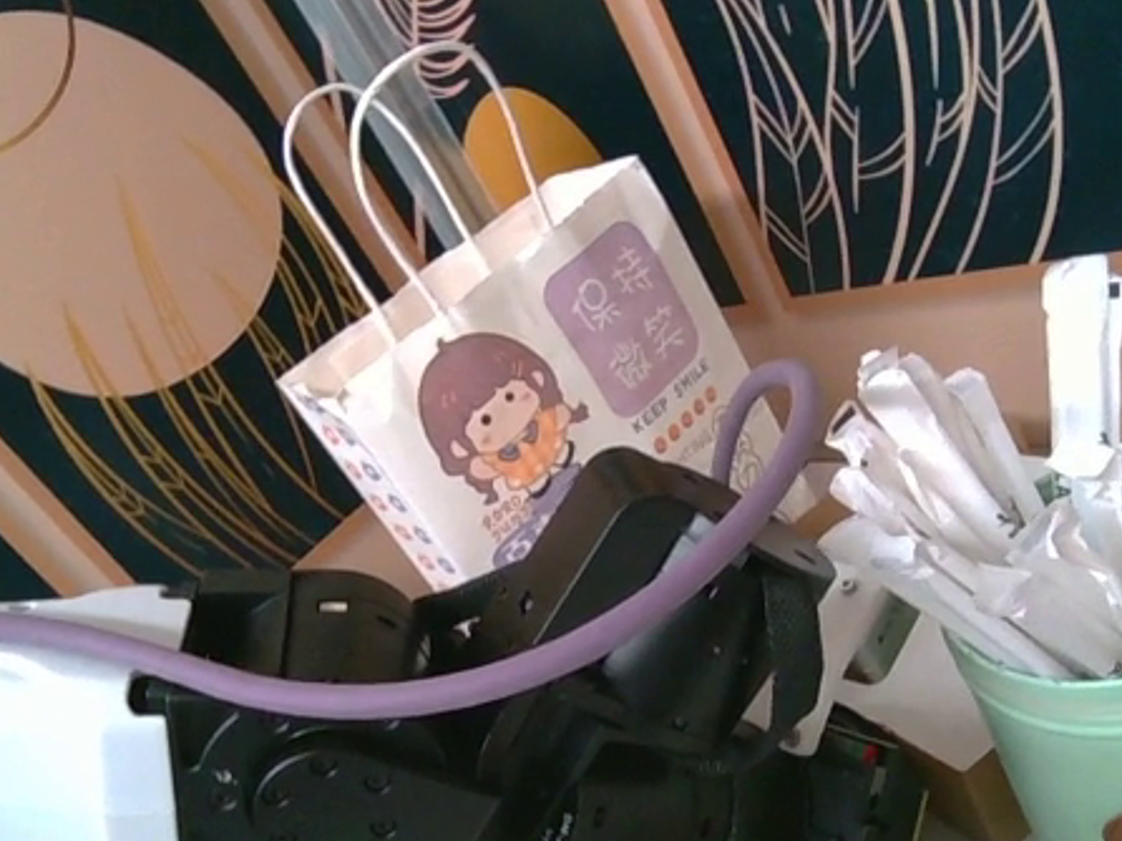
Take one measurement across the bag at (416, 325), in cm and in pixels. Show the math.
Physical size ≈ 22.5 cm
Opposite edges: (282, 390), (666, 207)
Size in the image = √((666 - 282)² + (390 - 207)²) = 425 px
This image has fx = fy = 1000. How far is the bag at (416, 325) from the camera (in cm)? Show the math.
Depth = focal length × physical size / size in the image = 1000 × 22.5 / 425 = 52.9 cm
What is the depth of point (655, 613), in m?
0.218
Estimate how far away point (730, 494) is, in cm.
25.8
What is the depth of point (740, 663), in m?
0.246
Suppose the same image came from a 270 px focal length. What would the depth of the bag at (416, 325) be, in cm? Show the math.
Depth = focal length × physical size / size in the image = 270 × 22.5 / 425 = 14.3 cm
